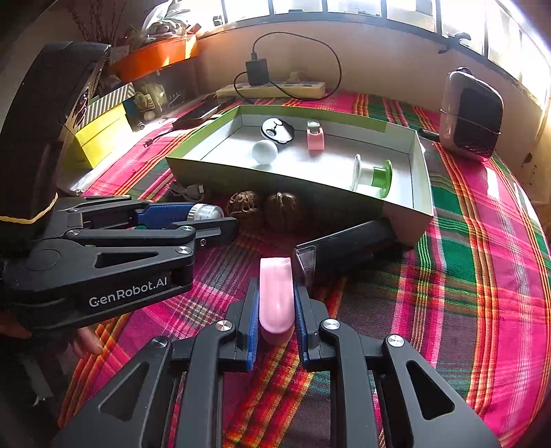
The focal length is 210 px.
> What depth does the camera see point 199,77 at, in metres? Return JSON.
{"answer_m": 0.499}
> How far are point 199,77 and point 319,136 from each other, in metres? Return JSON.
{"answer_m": 0.549}
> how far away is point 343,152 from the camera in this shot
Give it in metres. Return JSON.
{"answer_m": 0.219}
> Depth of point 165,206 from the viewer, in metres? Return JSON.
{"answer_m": 0.139}
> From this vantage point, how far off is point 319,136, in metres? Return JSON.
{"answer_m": 0.209}
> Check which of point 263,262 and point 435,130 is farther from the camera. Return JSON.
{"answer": "point 435,130"}
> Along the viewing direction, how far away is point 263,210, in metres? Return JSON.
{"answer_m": 0.149}
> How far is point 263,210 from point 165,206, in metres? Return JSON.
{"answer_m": 0.072}
